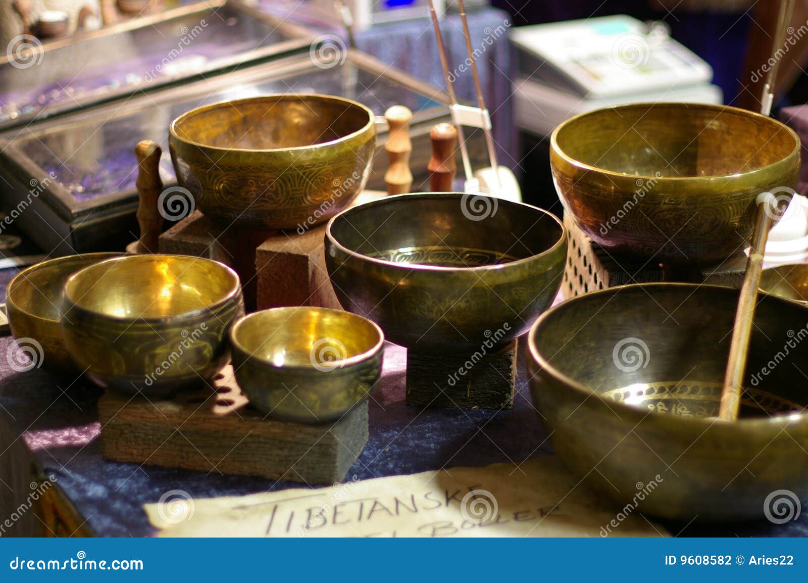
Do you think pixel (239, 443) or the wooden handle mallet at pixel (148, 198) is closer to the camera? Pixel (239, 443)
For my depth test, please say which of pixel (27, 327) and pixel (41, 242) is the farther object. Pixel (41, 242)
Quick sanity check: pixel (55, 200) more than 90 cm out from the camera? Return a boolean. True
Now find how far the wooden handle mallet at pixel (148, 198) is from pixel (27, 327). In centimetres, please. 18.2 cm
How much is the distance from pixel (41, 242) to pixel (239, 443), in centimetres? 44.4 cm
